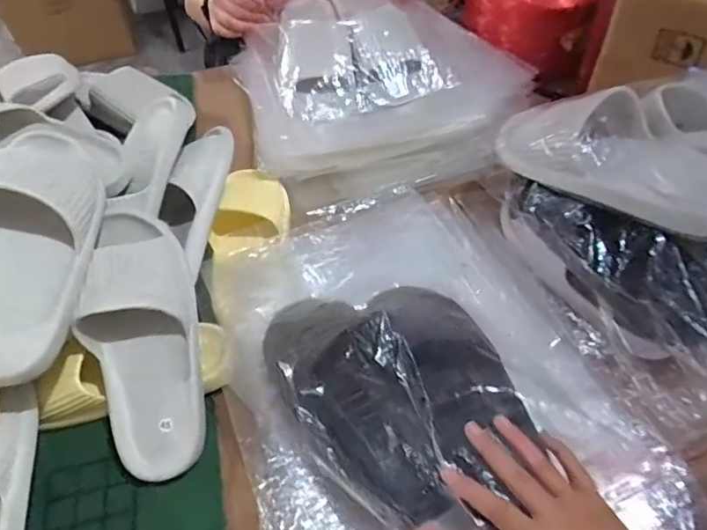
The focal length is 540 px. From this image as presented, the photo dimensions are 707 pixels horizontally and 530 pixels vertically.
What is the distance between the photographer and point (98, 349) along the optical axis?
533mm

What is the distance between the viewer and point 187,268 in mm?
573

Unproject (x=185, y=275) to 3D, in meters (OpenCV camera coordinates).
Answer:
(-0.175, 0.011, 0.563)

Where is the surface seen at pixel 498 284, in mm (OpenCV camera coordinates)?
(163, 22, 615)

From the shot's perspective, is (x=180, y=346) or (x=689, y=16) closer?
(x=180, y=346)

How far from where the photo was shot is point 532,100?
0.772m

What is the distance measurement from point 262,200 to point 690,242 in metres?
0.472

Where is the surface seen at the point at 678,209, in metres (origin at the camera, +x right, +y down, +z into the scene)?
(0.262, -0.045, 0.444)

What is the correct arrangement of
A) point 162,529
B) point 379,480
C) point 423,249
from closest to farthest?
point 379,480 → point 162,529 → point 423,249

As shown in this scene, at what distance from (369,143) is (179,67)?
5.229 ft

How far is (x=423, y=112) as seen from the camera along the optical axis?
75.0 centimetres

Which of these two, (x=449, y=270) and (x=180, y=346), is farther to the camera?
(x=449, y=270)

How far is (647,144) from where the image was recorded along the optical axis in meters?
0.455

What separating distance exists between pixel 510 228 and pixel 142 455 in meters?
0.473

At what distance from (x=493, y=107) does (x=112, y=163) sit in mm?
488

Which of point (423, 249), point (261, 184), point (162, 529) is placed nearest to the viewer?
point (162, 529)

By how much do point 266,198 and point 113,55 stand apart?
61.30 inches

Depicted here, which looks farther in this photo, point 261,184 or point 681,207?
point 261,184

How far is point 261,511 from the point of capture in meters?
0.478

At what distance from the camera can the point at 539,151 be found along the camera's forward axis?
1.877ft

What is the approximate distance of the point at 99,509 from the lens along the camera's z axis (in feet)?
1.652

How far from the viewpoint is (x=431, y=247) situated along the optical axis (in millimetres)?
660

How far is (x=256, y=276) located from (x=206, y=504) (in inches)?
9.65
